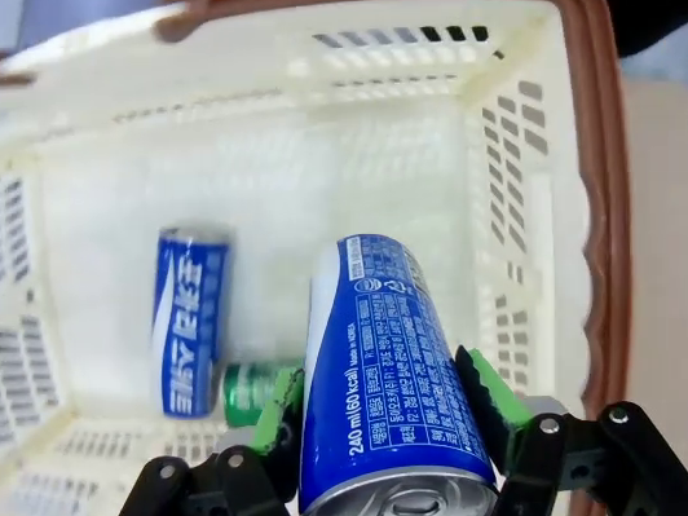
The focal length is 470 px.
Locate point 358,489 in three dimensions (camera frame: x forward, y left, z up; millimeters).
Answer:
(91, -3, -49)

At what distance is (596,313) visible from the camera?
142 millimetres

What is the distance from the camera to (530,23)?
0.16 meters

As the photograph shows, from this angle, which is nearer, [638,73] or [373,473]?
[373,473]

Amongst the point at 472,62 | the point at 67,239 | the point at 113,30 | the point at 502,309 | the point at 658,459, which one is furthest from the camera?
the point at 67,239

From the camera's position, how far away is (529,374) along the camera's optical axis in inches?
8.85

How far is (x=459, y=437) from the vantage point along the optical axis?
102 millimetres

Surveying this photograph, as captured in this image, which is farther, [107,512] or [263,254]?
[263,254]

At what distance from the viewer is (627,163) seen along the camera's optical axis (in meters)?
0.13

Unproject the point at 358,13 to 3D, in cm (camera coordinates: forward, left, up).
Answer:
(15.2, -0.5, 8.8)

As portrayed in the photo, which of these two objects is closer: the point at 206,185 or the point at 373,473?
the point at 373,473

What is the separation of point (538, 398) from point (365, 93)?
244mm

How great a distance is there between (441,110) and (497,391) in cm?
25.4

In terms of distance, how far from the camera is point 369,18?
15.8cm

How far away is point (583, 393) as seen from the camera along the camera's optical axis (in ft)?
0.49

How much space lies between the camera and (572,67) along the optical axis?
0.14 metres

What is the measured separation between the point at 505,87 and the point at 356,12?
0.10m

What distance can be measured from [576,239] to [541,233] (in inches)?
1.71

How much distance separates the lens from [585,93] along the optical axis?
134 mm

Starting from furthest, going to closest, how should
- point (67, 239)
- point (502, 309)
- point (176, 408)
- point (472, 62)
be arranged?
point (67, 239), point (176, 408), point (502, 309), point (472, 62)

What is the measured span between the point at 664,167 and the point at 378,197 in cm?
24.3

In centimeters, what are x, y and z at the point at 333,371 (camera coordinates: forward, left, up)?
(12.8, 0.3, -3.2)

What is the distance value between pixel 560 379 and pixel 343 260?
3.99 inches
